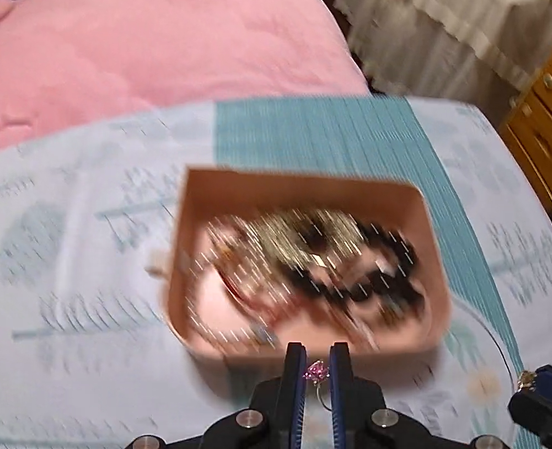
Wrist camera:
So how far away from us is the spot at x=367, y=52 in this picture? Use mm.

1912 millimeters

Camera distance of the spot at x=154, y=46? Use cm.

78.7 centimeters

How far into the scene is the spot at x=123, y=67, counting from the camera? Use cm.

72.9 centimeters

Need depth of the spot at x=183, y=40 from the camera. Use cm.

79.9 centimeters

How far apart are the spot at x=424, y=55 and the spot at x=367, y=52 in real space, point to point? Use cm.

64.9 centimeters

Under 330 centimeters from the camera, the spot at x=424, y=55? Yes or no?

yes

